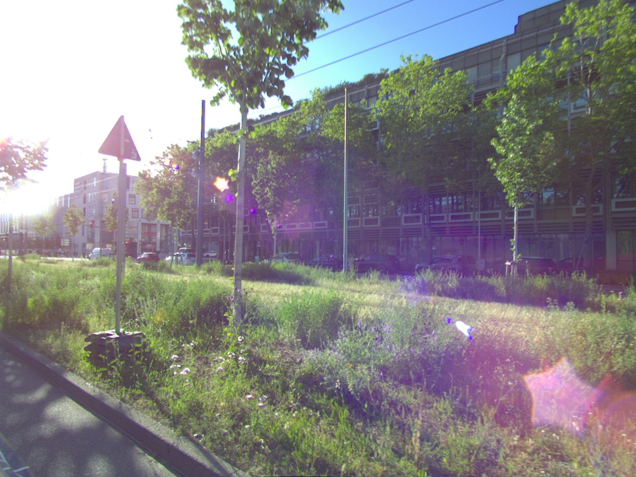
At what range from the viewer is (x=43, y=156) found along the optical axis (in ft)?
39.4

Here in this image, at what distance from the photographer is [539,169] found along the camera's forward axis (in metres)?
12.0

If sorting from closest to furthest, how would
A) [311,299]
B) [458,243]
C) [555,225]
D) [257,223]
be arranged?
[311,299], [555,225], [458,243], [257,223]

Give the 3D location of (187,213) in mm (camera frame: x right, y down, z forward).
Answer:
(-9087, -1693, 27198)

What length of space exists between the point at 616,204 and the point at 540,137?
2188 cm

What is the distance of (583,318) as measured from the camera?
294 inches

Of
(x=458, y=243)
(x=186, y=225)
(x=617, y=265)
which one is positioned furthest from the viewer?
(x=458, y=243)

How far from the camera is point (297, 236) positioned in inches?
2036

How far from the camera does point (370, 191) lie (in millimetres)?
44570

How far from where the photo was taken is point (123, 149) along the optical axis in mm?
4789

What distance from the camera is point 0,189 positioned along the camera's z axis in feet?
37.8

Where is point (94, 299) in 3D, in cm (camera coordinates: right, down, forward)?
(-459, 123, 799)

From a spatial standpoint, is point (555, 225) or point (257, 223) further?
point (257, 223)

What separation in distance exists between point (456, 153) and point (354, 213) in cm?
2085

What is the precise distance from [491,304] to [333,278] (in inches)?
352

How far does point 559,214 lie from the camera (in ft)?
110

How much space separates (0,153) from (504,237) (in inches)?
1383

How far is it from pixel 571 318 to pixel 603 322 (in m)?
0.48

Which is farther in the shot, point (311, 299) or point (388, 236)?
point (388, 236)

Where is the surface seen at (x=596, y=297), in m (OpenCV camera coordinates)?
(6.78, 1.40, 9.94)

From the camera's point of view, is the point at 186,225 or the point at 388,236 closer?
the point at 186,225

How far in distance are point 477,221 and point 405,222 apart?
311 inches

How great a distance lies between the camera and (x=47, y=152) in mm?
12082
